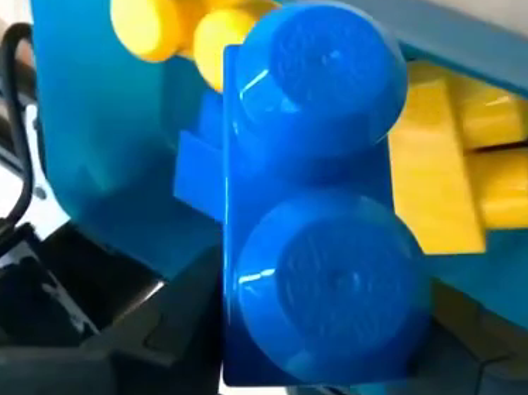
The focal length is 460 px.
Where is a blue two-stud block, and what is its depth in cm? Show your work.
Pixel: (326, 284)
Endpoints: (278, 11), (316, 383)
Apparent span = √((316 - 278)² + (383 - 11)²) = 374 px
Physical span ≈ 5.5 cm
Depth = focal length · physical span / apparent span = 460 · 5.5 / 374 = 6.8 cm
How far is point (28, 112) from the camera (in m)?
0.269
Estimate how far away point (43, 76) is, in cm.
17.0
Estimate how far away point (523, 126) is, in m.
0.136
